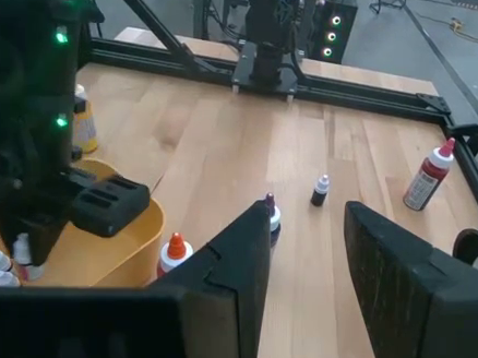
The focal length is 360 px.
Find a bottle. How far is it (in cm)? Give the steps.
Location: (438, 162)
Opposite edges: (411, 209), (452, 137)
Apparent size = √((452 - 411)² + (209 - 137)²) = 83 px
Physical size ≈ 11.7 cm
Distance from the camera = focal length · physical size / apparent size = 360 · 11.7 / 83 = 50.7 cm
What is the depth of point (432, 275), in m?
0.06
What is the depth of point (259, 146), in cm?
57.4
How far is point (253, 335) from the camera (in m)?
0.08
